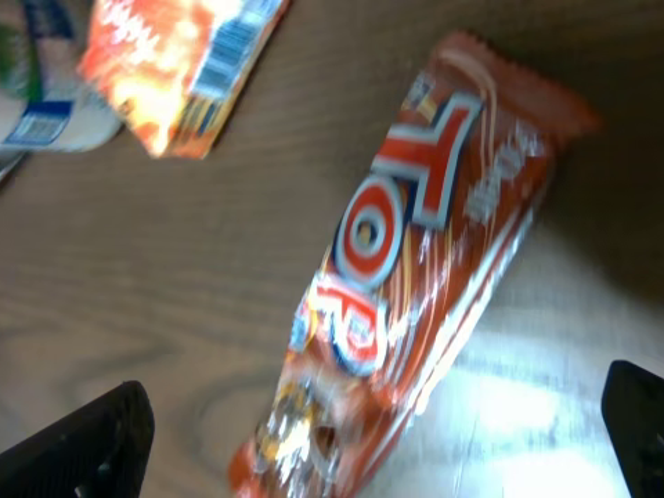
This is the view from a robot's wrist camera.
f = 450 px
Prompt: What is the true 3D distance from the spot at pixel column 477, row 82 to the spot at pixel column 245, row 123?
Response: 9.0 cm

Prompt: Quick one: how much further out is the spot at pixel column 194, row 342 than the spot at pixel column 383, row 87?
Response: 6.3 cm

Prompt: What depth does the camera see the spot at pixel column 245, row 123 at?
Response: 17.0 cm

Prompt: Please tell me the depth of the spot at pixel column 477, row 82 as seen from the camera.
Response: 11.1 cm

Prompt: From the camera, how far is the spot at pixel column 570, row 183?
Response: 11.5 cm

